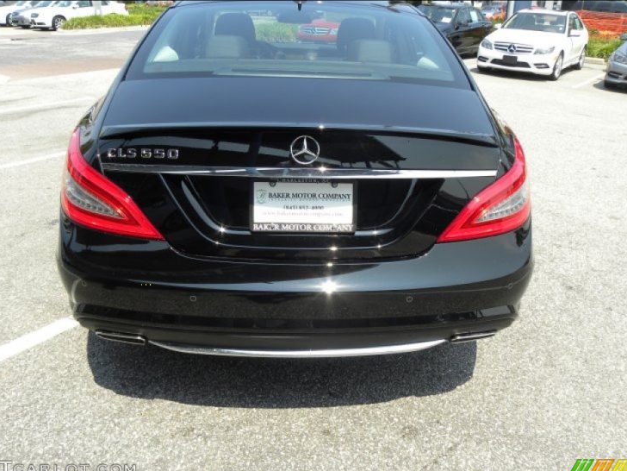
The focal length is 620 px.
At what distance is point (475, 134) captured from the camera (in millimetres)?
2363

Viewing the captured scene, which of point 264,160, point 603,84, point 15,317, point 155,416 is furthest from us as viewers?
point 603,84

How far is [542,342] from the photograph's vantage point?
10.8 ft

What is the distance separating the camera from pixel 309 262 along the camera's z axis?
7.40ft

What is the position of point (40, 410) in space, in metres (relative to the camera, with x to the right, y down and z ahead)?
(-1.16, 0.74, 2.64)

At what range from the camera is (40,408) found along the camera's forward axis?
2648 millimetres

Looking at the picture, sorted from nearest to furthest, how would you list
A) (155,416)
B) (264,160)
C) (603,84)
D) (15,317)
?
(264,160)
(155,416)
(15,317)
(603,84)

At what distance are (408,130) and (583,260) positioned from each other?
2.69 metres

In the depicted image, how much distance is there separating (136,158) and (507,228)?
4.67ft

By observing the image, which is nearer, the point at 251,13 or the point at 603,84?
the point at 251,13

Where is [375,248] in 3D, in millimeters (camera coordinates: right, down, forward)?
(230, 46, 2287)

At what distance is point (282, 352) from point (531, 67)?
43.8ft

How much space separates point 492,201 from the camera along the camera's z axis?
2347mm

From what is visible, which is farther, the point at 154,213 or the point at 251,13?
the point at 251,13

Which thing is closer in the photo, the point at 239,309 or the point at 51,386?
the point at 239,309

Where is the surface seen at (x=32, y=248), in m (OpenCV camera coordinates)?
(-1.95, 0.09, 4.30)

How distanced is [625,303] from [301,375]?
2.14 meters

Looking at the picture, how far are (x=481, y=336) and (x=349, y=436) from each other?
0.68 meters

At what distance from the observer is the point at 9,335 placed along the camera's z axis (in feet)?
10.5

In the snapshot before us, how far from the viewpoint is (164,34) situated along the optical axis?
10.9 feet

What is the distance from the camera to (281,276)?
2233 millimetres

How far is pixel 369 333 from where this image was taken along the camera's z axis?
233cm

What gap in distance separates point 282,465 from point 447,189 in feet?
4.01
